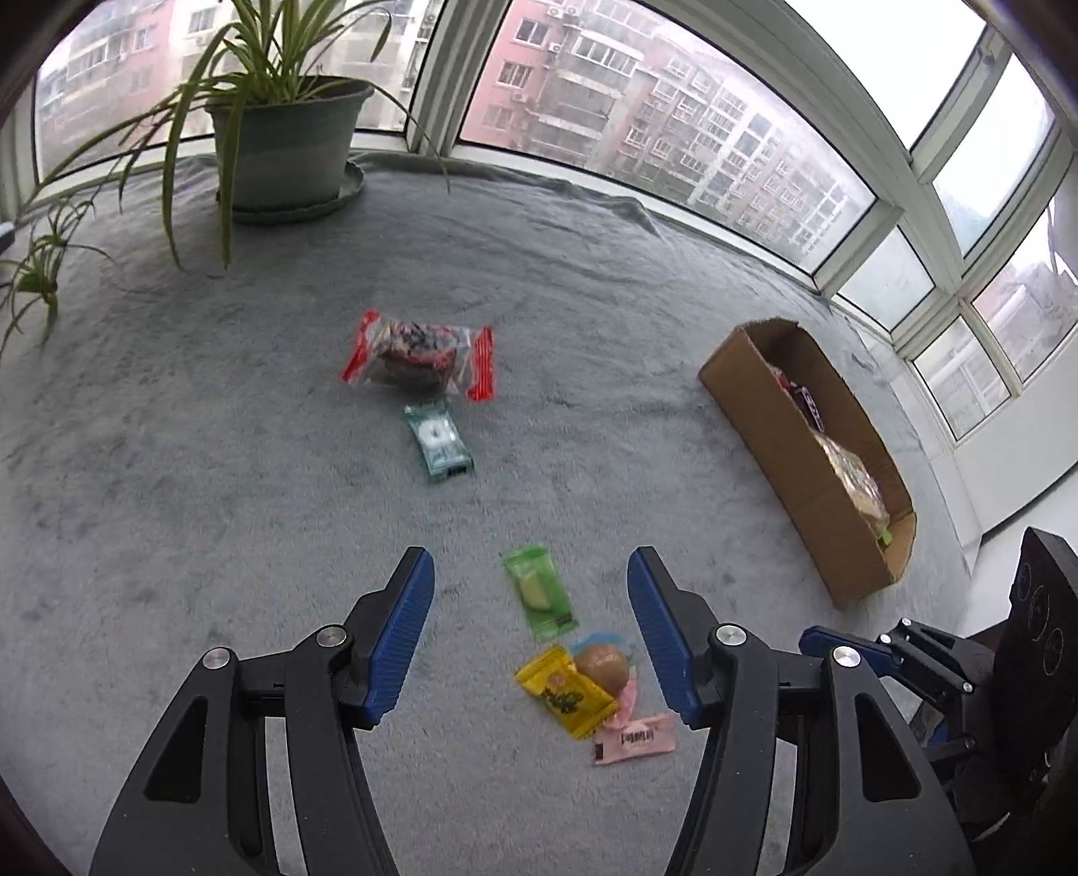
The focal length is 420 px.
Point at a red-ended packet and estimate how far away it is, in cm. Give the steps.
Pixel: (405, 354)
Endpoints: (416, 389), (426, 324)
Size in the image = √((426 − 416)² + (389 − 324)²) = 66 px
Actual size ≈ 3.7 cm
Distance = focal length × actual size ÷ size in the image = 420 × 3.7 ÷ 66 = 23.5 cm
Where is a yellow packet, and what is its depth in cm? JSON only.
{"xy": [571, 695], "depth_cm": 16.3}
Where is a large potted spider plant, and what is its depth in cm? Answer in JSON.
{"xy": [267, 166], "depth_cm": 22.1}
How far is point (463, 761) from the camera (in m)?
0.141
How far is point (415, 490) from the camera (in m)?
0.203
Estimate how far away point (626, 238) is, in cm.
46.5
